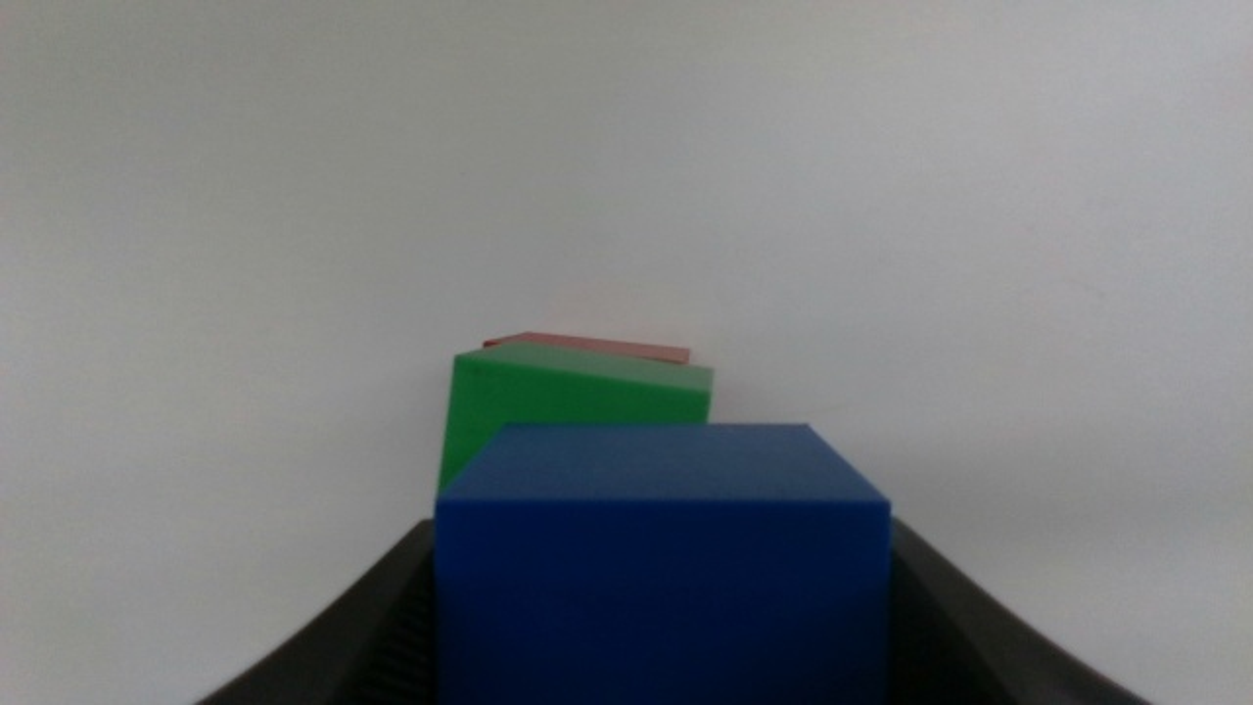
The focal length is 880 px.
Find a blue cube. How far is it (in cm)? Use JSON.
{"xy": [662, 551], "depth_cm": 10.6}
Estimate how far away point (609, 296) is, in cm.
26.0
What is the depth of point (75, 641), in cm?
27.2
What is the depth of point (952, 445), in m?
0.261
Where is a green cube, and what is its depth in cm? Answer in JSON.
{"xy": [523, 382], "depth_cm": 16.8}
